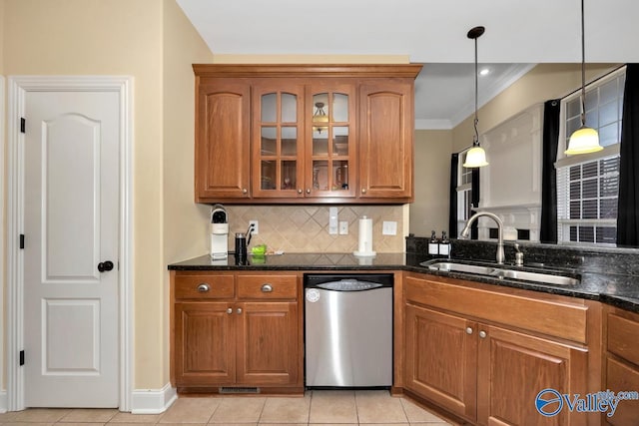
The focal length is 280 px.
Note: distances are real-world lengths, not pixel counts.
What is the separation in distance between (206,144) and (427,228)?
4.08 m

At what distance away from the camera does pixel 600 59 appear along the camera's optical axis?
2406 mm

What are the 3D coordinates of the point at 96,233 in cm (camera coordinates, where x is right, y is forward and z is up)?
(-142, 180, -13)

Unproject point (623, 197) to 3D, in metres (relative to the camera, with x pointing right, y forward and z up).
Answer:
(2.37, 2.20, 0.12)

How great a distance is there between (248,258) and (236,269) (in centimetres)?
34

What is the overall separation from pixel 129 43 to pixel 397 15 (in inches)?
72.3

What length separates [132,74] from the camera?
182cm

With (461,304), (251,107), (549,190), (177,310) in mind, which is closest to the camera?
(461,304)

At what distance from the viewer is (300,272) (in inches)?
76.0

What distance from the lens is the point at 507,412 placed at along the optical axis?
144 cm

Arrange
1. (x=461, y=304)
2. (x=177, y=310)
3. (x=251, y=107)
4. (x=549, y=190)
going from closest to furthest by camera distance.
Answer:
(x=461, y=304) → (x=177, y=310) → (x=251, y=107) → (x=549, y=190)

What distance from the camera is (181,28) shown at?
2.03 meters

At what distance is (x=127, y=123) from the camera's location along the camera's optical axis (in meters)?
1.80

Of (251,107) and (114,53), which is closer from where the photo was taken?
(114,53)

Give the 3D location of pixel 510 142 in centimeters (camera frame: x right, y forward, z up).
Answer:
(240, 354, 89)

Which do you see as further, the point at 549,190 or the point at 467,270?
the point at 549,190

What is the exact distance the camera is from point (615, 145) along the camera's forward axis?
93.2 inches

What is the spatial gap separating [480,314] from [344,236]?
1304 millimetres

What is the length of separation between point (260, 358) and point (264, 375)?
0.12m

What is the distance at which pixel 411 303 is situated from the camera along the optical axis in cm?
187

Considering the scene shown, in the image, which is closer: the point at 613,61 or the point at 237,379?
the point at 237,379

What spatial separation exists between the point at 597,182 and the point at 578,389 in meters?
2.18

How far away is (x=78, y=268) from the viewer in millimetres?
1795
